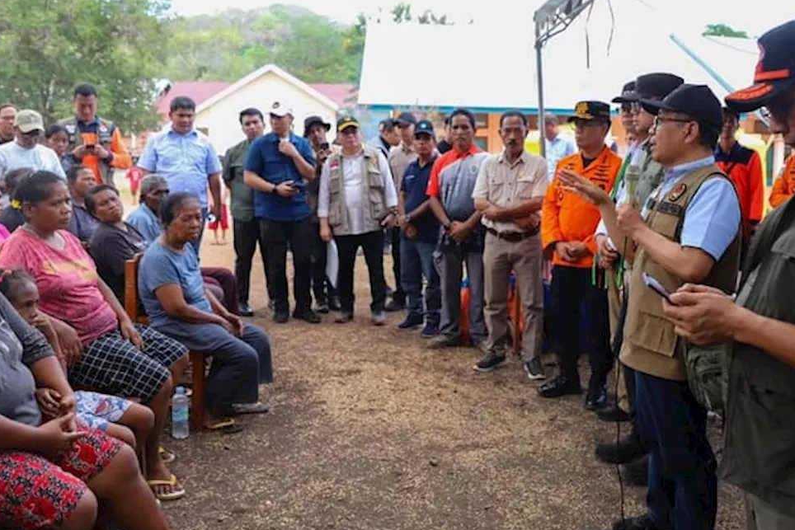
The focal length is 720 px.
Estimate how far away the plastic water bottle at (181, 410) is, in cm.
420.3
